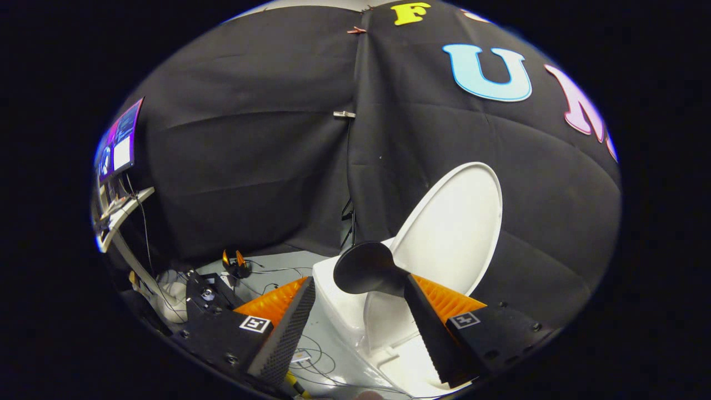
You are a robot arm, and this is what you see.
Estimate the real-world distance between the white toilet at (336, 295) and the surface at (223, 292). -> 54.3cm
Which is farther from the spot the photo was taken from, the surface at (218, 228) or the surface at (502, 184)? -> the surface at (218, 228)
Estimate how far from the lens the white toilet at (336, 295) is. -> 27.0cm
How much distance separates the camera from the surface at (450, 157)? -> 59.3cm
